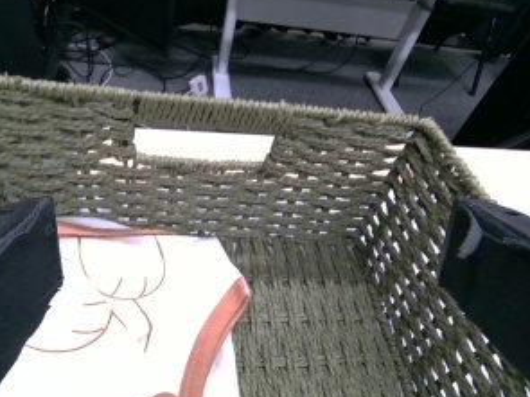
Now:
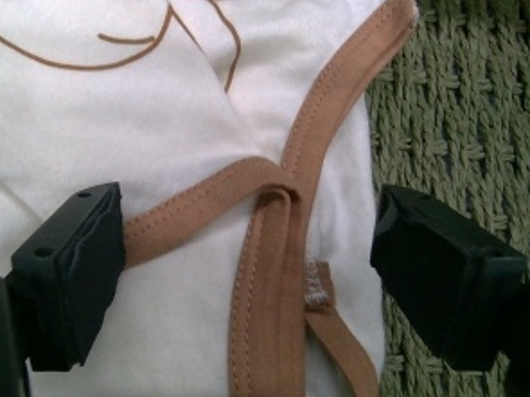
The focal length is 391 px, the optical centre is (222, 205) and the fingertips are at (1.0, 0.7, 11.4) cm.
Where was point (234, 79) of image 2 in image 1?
[149, 344]
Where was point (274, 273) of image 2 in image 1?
out of view
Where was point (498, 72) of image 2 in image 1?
[309, 308]
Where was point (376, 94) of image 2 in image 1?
[239, 332]
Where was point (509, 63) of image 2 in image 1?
[315, 301]
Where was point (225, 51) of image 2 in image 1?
[143, 329]
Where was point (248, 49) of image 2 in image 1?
[156, 325]
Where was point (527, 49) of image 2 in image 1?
[324, 291]
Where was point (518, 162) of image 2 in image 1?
[328, 365]
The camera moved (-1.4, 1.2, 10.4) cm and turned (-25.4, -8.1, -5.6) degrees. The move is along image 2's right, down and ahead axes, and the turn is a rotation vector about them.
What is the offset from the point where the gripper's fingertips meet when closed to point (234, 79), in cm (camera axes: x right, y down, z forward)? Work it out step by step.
Match in image 1: (149, 344)
Lens distortion: small
Without the rotation = (149, 344) rotated by (25.4, 8.1, 5.6) degrees = (204, 160)
Disparity in y = 160 - 79 = 81 px
Pixels from centre = 160 - 205 = -45 px
Depth = (focal length * move down - pixels from centre * move ahead) / disparity = (391 * 1.2 - (-45) * 10.4) / 81 = (469.2 - (-468)) / 81 = 937.2 / 81 = 11.6 cm
Right of the camera = (x - centre x) * depth / focal length = (234 - 222) * 11.6 / 391 = 0.4 cm
Down from the camera = (y - centre y) * depth / focal length = (79 - 205) * 11.6 / 391 = -3.7 cm
Offset = (right, down, depth) - fingertips = (0.4, -3.7, 11.6) - (1.0, 0.7, 11.4) = (-0.6, -4.4, 0.2) cm
Between the fingers? no
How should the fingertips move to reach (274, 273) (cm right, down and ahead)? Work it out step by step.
Match in image 1: out of view, so can't triangulate
Depth by eye ≈ 10.1 cm
Right of the camera = (x - centre x) * depth / focal length = (274 - 222) * 10.1 / 391 = 1.3 cm
Down from the camera = (y - centre y) * depth / focal length = (273 - 205) * 10.1 / 391 = 1.8 cm
Offset = (right, down, depth) - fingertips = (1.3, 1.8, 10.1) - (1.0, 0.7, 11.4) = (0.3, 1.1, -1.3) cm
Between the fingers? yes
